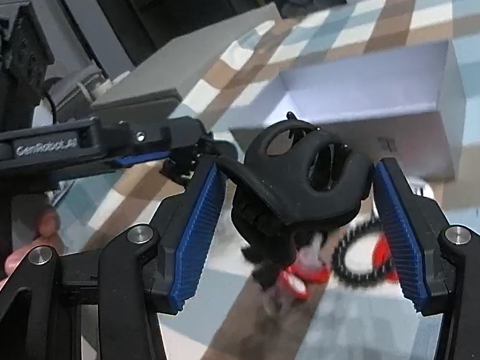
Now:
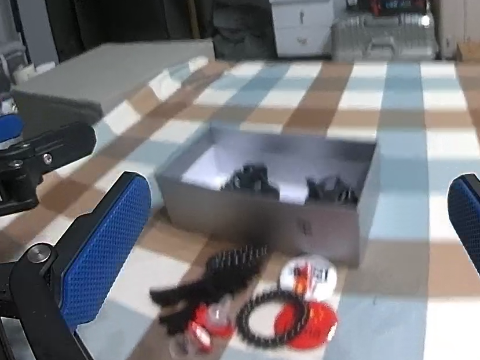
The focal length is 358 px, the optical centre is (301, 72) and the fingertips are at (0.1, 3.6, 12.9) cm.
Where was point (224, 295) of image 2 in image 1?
[317, 237]
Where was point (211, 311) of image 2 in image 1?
[304, 257]
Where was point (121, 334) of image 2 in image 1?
[216, 300]
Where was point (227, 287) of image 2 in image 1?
[319, 228]
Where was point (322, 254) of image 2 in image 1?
[414, 174]
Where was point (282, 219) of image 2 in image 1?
[364, 140]
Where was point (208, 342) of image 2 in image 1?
[303, 290]
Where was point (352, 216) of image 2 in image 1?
[437, 123]
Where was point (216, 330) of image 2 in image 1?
[310, 276]
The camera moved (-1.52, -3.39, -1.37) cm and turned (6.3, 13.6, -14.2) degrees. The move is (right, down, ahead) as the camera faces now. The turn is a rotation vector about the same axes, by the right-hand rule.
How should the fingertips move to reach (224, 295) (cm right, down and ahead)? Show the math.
In image 1: (317, 237)
Lens distortion: too large to triangulate
Depth ≈ 20.9 cm
Right of the camera ≈ -5.3 cm
Down from the camera ≈ 15.4 cm
Offset = (right, down, depth) − fingertips = (-5.3, 15.4, 20.9) − (0.1, 3.6, 12.9) = (-5.4, 11.8, 8.0) cm
Between the fingers? no
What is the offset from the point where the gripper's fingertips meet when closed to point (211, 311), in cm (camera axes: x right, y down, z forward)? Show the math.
In image 1: (304, 257)
Lens distortion: too large to triangulate
Depth ≈ 19.5 cm
Right of the camera ≈ -6.0 cm
Down from the camera ≈ 16.0 cm
Offset = (right, down, depth) − fingertips = (-6.0, 16.0, 19.5) − (0.1, 3.6, 12.9) = (-6.1, 12.4, 6.6) cm
Between the fingers? no
